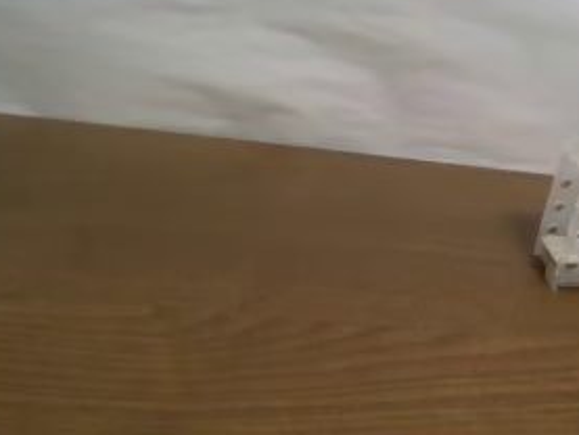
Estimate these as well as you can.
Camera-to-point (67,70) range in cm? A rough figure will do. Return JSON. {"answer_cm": 63}
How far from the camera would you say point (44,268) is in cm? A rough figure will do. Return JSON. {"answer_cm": 45}
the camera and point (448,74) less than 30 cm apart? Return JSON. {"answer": false}
